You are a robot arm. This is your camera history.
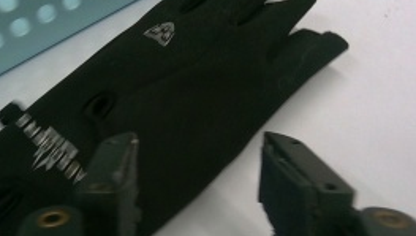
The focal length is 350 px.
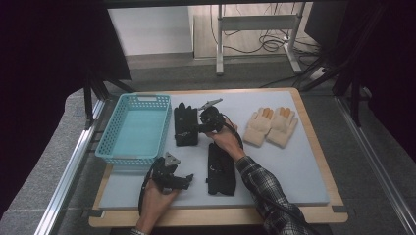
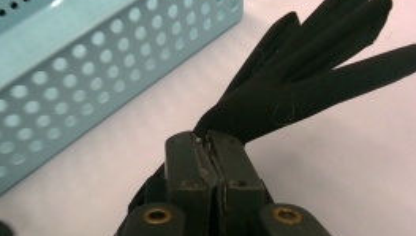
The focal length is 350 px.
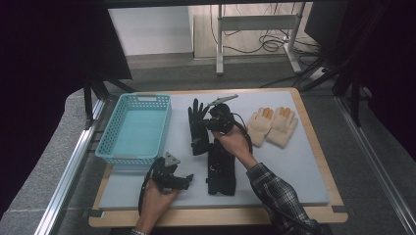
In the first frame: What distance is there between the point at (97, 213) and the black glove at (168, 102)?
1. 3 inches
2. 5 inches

1

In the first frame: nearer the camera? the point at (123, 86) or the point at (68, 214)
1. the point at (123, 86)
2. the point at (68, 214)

2

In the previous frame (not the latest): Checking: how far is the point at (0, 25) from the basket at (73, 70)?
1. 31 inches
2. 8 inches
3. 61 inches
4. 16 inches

2

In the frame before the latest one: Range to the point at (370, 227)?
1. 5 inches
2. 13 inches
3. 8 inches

3

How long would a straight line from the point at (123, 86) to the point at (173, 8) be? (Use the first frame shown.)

2 inches

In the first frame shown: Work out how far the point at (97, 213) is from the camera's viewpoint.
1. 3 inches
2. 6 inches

1

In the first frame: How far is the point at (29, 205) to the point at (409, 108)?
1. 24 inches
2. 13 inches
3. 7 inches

3

